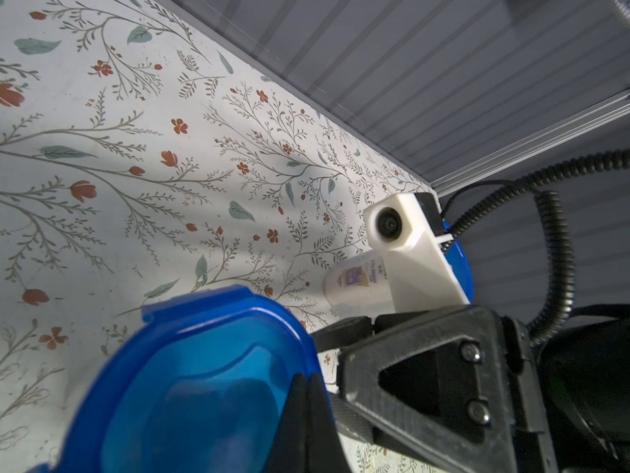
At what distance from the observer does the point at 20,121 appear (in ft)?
0.566

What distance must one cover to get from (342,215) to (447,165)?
0.500 metres

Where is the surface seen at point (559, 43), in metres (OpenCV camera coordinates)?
(0.397, -0.296, 0.452)

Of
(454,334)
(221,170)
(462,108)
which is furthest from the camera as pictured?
(462,108)

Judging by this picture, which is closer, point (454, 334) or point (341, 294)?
point (454, 334)

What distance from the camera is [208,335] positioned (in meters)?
0.086

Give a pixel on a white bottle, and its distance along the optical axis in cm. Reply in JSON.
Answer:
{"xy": [354, 282], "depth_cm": 30.0}

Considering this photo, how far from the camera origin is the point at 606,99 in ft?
1.912

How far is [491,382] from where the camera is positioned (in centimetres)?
10.3

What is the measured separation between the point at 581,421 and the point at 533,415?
0.183 feet

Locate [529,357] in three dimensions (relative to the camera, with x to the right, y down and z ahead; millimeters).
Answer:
(90, 48, 117)

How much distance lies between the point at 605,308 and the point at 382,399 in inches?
6.22

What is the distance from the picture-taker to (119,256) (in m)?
0.191

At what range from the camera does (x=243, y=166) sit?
30.1cm

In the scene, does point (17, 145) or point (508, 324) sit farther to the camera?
point (17, 145)

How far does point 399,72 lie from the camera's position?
463mm

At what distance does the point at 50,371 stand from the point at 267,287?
0.168 metres

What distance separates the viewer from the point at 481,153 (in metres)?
0.717
